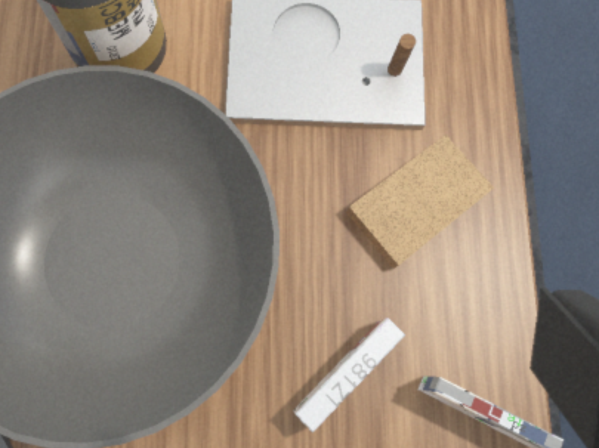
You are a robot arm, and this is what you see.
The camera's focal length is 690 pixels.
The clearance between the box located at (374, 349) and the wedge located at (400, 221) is 0.031 metres.
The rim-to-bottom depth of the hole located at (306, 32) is 0.004 metres.
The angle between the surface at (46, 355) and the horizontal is 40 deg.
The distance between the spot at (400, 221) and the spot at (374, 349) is 0.076 metres.
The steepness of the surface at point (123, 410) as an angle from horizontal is 60 deg.
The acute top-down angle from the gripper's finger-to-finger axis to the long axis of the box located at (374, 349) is 43 deg.
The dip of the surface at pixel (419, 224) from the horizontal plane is 11 deg.
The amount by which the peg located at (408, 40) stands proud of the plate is 0.039 metres.
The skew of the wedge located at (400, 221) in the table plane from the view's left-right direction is 39 deg.
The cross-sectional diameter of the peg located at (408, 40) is 0.009 metres.
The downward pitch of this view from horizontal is 78 deg.
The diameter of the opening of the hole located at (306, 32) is 0.042 metres.
